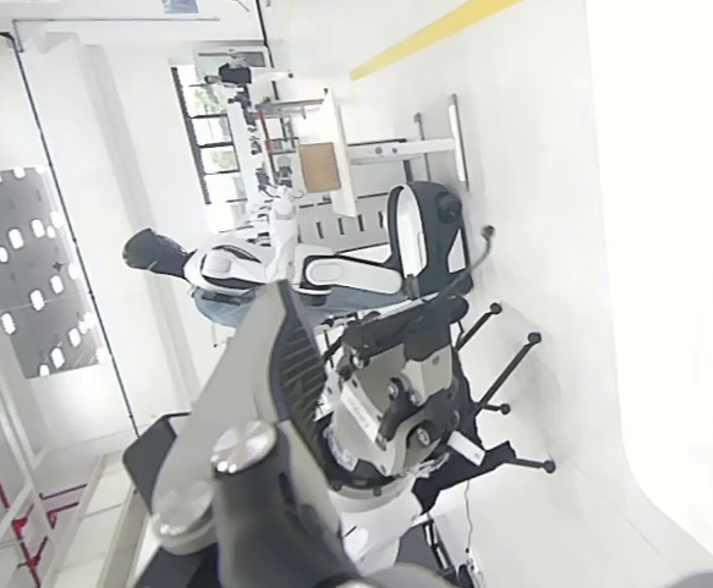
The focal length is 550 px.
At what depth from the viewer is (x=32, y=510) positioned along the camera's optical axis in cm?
698.1

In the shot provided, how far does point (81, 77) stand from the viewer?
22.180ft

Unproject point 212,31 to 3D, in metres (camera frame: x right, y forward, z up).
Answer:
(-1.492, 6.916, 3.004)

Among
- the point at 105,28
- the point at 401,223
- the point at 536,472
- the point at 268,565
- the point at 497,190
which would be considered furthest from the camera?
the point at 105,28

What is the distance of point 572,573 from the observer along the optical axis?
2.482 meters

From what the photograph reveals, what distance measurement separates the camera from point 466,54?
2.413 m

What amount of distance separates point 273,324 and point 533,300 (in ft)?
7.436

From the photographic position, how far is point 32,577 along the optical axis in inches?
262.92

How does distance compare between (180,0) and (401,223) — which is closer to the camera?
(401,223)

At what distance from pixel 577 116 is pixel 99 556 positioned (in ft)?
21.570

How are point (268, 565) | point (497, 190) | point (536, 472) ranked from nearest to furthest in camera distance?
point (268, 565) < point (497, 190) < point (536, 472)

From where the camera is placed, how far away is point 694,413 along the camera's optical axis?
0.388 meters

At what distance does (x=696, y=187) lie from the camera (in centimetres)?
33.0

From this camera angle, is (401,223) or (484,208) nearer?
(484,208)

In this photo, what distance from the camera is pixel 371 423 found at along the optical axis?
32.1 cm

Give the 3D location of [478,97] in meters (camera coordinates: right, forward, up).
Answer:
(0.537, 2.370, 0.886)

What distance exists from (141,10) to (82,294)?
9.984 ft

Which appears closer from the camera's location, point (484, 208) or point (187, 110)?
point (484, 208)

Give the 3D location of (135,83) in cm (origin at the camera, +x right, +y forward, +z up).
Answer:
(-214.3, 681.4, 226.8)

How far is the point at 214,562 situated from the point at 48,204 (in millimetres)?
7413

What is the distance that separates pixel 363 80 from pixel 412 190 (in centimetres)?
194.4

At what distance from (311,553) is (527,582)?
359.6cm

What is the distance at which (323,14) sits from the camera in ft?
17.649
